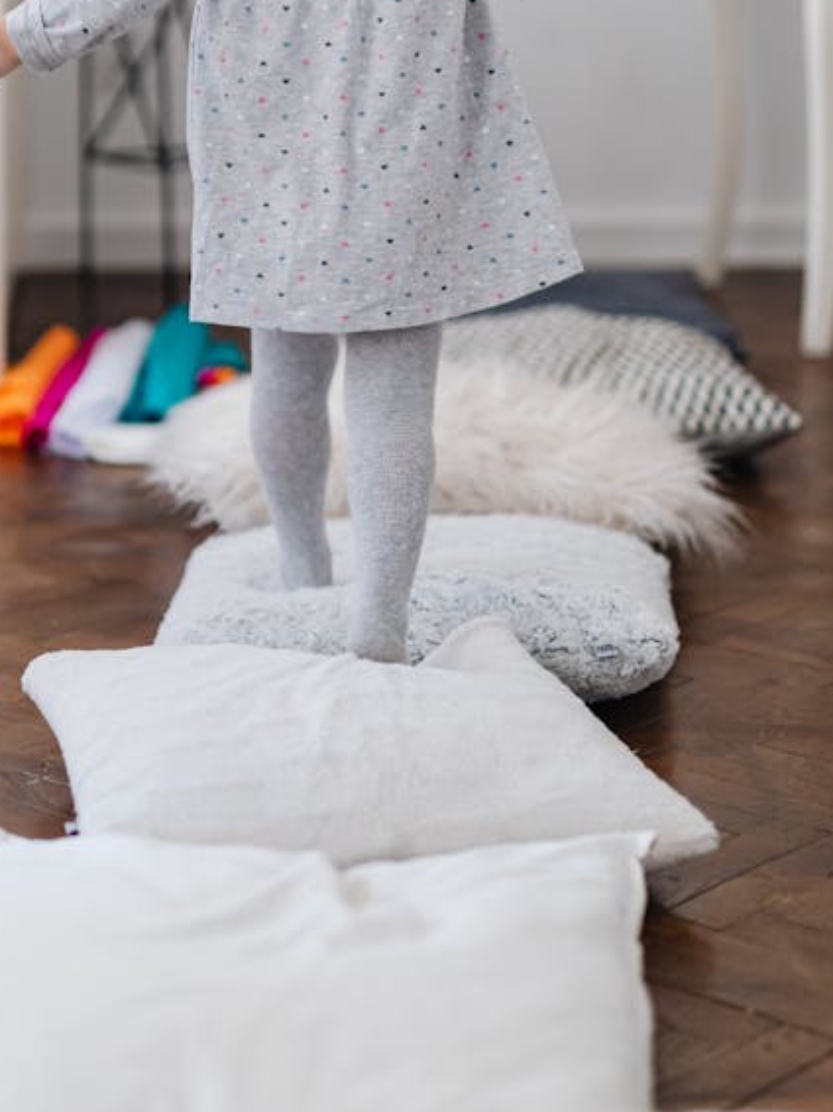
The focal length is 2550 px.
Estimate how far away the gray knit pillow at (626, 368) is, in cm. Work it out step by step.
Edges: (479, 318), (794, 433)
Physical span: about 31.5 cm
Span in the image = sqrt((794 - 479)^2 + (433 - 318)^2) = 335 px
Depth = focal length * physical span / span in the image = 2550 * 31.5 / 335 = 239.8 cm
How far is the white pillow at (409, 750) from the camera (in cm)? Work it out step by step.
Edges: (72, 811), (716, 828)
Physical span: about 36.4 cm
Span in the image = sqrt((716 - 72)^2 + (828 - 811)^2) = 644 px
Depth = focal length * physical span / span in the image = 2550 * 36.4 / 644 = 144.1 cm
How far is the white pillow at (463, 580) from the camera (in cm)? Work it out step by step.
Edges: (183, 567), (680, 636)
Physical span: about 35.1 cm
Span in the image = sqrt((680 - 183)^2 + (636 - 567)^2) = 502 px
Depth = focal length * physical span / span in the image = 2550 * 35.1 / 502 = 178.3 cm
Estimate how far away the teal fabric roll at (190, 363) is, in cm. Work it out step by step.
Edges: (120, 419), (238, 345)
Physical span: about 14.0 cm
Span in the image = sqrt((238 - 120)^2 + (419 - 345)^2) = 139 px
Depth = focal length * physical span / span in the image = 2550 * 14.0 / 139 = 256.8 cm
